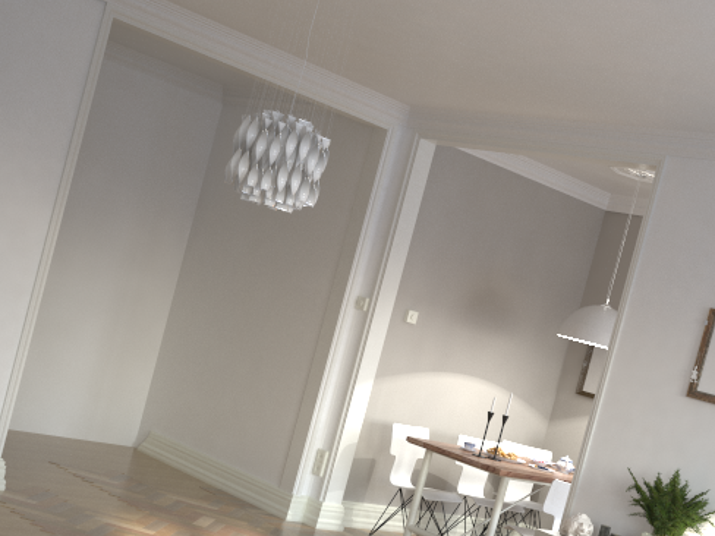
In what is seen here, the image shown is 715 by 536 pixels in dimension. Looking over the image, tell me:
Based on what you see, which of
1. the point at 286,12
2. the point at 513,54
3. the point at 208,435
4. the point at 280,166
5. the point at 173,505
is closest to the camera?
the point at 280,166

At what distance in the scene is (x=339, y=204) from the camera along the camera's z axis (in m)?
8.75

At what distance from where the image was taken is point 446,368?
30.0 ft

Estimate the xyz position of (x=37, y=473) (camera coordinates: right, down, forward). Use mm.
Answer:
(-1905, 1237, 7923)

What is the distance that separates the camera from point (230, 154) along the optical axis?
984 centimetres

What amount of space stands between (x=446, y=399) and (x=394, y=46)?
10.5 feet

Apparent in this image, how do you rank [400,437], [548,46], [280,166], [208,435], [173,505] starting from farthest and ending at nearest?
[208,435], [400,437], [173,505], [548,46], [280,166]

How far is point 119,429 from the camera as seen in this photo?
988 centimetres

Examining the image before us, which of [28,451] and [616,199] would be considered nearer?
[28,451]

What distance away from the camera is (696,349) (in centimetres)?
650

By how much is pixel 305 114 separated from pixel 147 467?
8.82ft

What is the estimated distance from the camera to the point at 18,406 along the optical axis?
9359 mm

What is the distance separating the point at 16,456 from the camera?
8.35 meters

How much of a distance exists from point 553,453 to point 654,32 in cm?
527

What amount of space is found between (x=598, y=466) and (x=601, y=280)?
3228 mm

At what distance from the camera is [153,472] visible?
9019 mm

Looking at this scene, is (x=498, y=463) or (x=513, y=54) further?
(x=498, y=463)

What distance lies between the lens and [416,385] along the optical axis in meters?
8.98

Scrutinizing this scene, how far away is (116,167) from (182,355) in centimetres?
142

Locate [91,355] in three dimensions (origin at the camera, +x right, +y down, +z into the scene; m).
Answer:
(-1.92, 0.64, 9.66)

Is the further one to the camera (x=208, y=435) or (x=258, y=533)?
(x=208, y=435)

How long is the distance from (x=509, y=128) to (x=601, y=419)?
195 centimetres

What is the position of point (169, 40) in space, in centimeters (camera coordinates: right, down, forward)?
(-103, -125, 748)
